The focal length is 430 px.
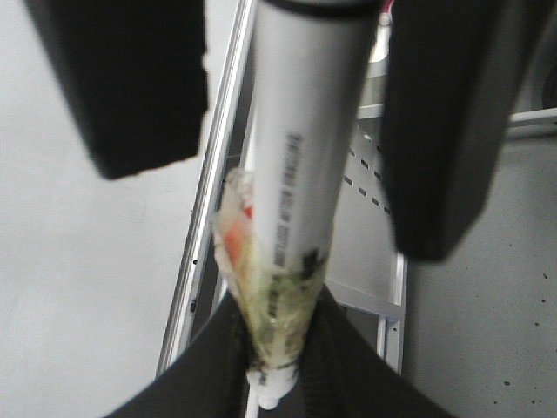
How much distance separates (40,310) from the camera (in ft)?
0.720

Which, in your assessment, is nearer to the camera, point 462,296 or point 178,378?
point 178,378

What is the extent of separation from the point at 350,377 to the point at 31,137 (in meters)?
0.212

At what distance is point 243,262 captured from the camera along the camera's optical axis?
0.298 ft

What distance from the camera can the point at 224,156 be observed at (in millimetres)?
335

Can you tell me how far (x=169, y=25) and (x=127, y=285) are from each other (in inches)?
8.70

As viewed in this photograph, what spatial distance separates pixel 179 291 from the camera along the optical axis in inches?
11.51

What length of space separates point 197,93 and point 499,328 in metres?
0.942

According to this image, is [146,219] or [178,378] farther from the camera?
[146,219]

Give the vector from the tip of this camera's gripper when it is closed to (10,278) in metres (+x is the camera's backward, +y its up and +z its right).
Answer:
(-0.093, -0.009, -0.129)

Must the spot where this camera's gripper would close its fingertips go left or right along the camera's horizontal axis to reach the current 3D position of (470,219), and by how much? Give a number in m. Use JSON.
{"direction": "right", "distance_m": 0.024}

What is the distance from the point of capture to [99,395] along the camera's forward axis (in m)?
0.242

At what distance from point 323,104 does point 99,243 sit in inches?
8.76

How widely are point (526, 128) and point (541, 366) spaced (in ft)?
1.652

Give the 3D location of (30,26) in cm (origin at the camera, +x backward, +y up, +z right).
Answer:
(-22.4, 8.6, -12.9)

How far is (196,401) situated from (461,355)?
938 millimetres

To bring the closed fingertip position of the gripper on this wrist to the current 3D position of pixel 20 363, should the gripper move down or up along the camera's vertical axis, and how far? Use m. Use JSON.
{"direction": "down", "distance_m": 0.050}

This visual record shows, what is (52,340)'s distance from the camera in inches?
8.79

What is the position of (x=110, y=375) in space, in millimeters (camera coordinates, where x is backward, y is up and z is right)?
(-249, -105, -96)

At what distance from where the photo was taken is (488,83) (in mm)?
44

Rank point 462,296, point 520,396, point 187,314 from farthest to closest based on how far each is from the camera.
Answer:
point 462,296, point 520,396, point 187,314

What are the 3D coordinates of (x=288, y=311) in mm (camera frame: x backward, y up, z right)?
(-90, -25, 2)

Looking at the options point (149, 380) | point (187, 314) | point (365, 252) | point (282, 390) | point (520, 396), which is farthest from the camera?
point (520, 396)

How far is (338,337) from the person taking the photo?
0.278ft

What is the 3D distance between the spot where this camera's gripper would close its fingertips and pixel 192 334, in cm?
20.3

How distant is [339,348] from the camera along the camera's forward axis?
0.081 m

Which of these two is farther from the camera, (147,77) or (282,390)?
(282,390)
